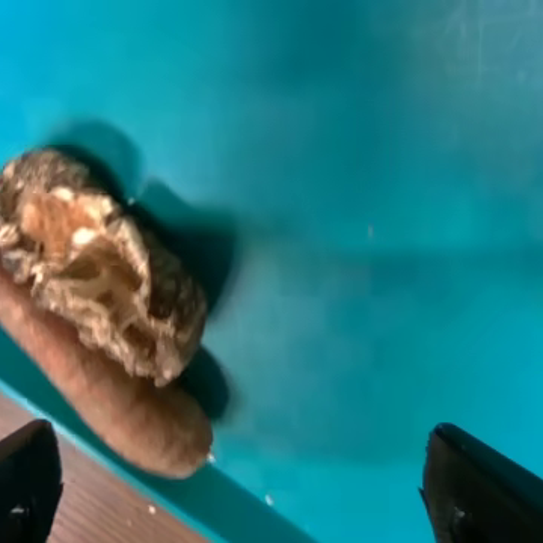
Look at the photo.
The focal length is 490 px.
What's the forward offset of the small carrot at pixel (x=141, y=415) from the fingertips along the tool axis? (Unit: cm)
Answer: ~3.4 centimetres
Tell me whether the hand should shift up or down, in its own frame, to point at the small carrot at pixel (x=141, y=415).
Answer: down
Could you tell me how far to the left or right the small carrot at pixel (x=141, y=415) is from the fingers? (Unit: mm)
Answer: 27 millimetres to the left
